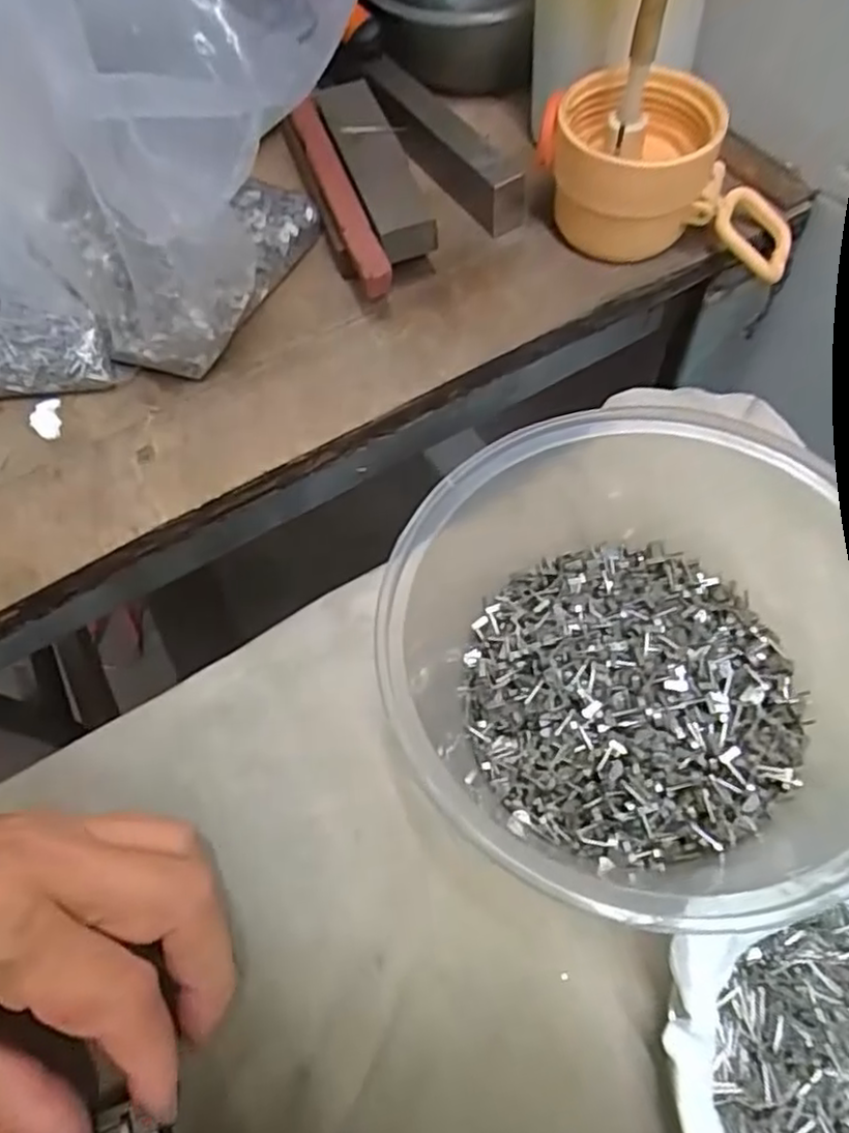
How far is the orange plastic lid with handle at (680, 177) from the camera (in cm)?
29.5
